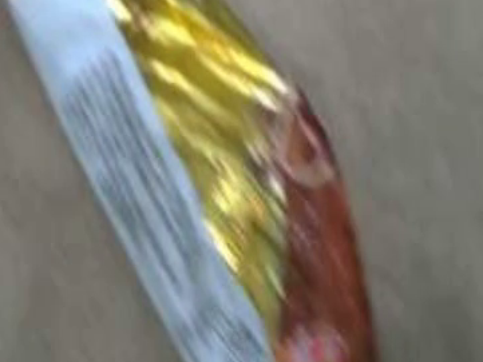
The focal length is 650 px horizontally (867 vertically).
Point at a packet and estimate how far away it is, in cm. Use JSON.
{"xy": [208, 160], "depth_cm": 18.2}
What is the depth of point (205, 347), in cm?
18.1
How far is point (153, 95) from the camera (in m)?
0.187
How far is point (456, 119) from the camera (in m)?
0.220
